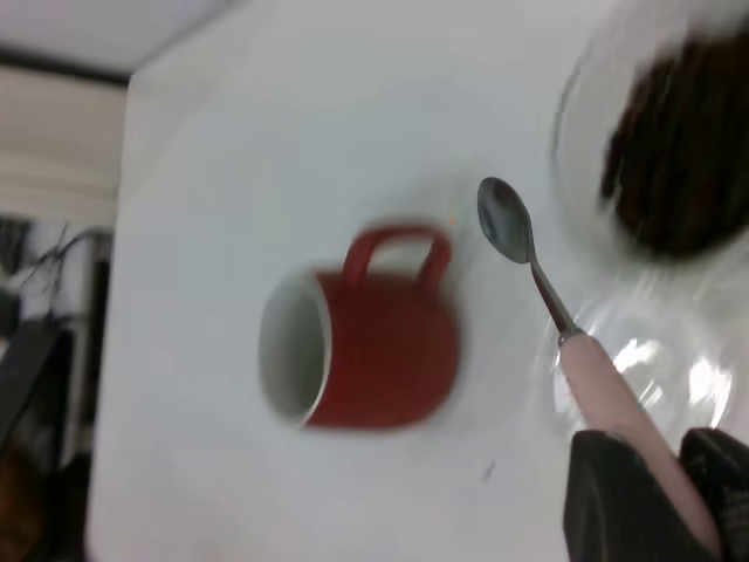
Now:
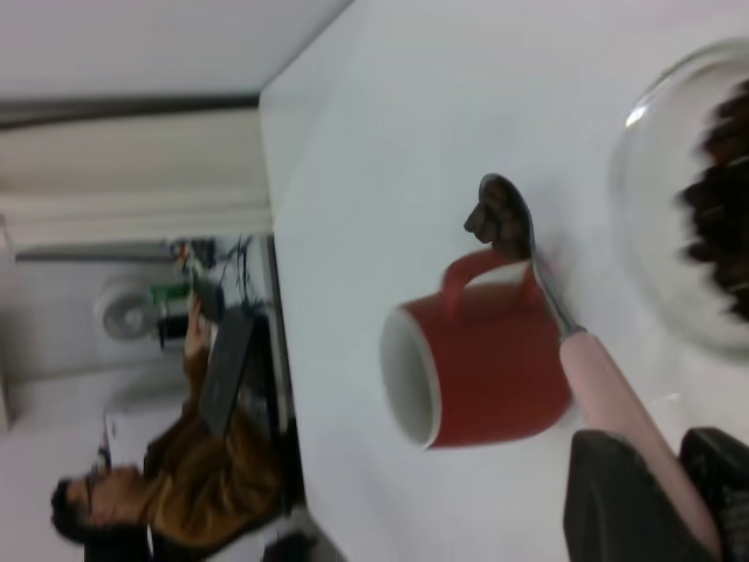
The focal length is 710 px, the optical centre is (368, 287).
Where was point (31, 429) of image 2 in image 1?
out of view
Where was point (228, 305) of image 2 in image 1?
[27, 316]
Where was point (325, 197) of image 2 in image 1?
[191, 192]
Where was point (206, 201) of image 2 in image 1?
[45, 180]
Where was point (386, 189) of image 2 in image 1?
[268, 184]
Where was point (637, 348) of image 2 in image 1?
[521, 338]
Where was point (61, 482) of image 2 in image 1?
out of view
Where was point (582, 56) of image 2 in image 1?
[507, 64]
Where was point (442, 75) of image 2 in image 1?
[355, 74]
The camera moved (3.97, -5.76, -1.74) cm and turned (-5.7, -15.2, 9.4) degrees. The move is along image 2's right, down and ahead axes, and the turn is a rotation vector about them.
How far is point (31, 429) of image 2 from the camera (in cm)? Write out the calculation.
Same point in image 1: out of view, so can't triangulate
Depth ≈ 288.3 cm
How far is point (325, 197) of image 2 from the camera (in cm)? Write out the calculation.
Same point in image 1: (191, 192)
Lens distortion: small
Corrected for the turn = (191, 192) rotated by (5.7, 15.2, -9.4) degrees = (362, 138)
Disparity in y = 138 − 197 = -59 px
Pixels from centre = 138 − 287 = -149 px
Depth = (focal length × move down − pixels from centre × move ahead) / disparity = (710 × (-5.76) − (-149) × (-1.74)) / (-59) = (-4089.6 − 259.26) / (-59) = -4348.86 / (-59) = 73.7 cm
